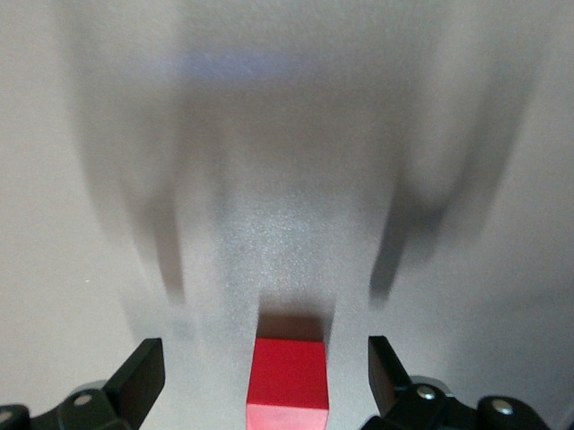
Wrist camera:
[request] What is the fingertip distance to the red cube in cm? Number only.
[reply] 3
